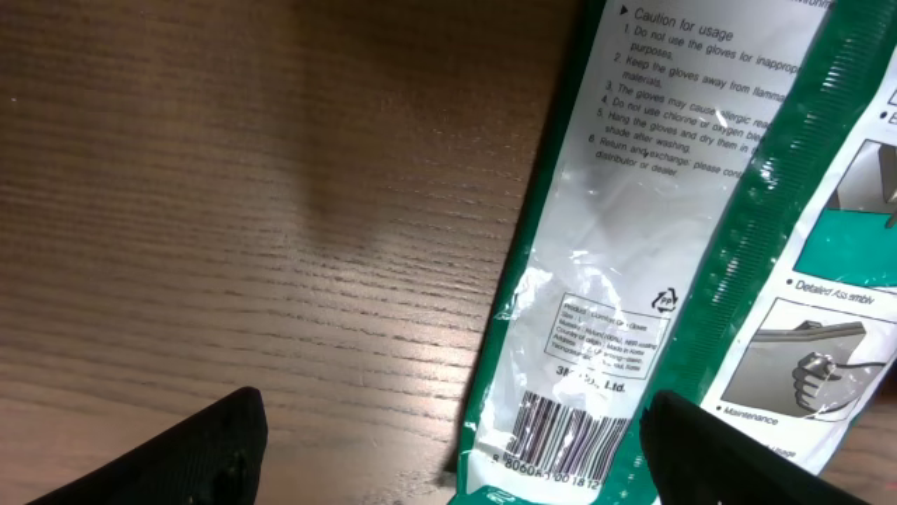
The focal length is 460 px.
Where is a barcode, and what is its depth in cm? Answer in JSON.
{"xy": [565, 442], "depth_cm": 15.2}
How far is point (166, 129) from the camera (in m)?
0.13
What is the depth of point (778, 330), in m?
0.14
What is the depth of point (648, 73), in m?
0.12
